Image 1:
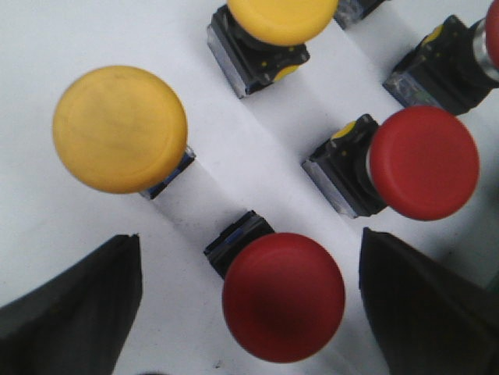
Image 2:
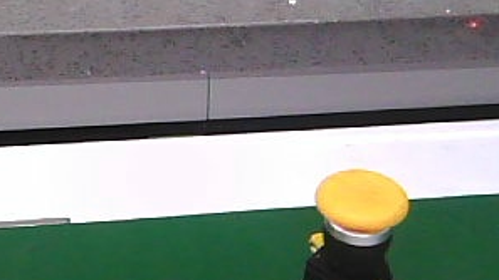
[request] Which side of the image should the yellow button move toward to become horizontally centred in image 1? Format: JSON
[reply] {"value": "right"}
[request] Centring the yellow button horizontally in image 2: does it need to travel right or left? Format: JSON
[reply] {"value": "left"}
